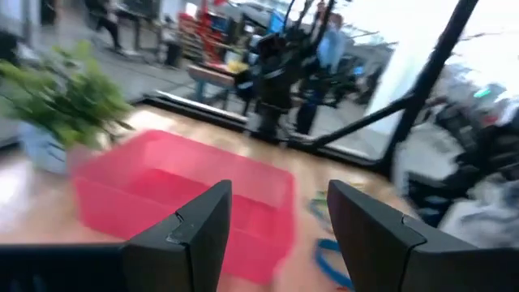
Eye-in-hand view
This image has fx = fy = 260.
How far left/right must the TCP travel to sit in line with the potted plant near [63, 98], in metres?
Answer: Best guess: 0.262 m to the left.
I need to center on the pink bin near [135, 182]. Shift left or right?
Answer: The pink bin near [135, 182]? left.
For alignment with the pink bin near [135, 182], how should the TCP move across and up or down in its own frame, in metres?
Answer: Shift 0.200 m to the left and 0.127 m down.
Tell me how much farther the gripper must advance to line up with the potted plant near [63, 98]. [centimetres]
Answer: Approximately 23.3 cm.
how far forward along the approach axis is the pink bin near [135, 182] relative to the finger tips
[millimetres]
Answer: Something like 254 mm.
